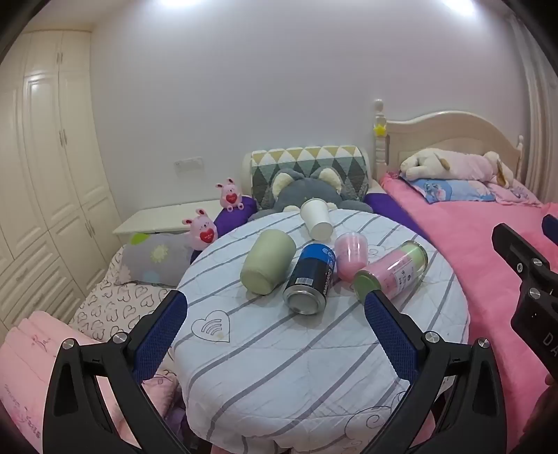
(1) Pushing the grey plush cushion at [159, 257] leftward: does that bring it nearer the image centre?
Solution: No.
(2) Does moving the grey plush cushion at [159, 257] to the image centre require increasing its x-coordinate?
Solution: Yes.
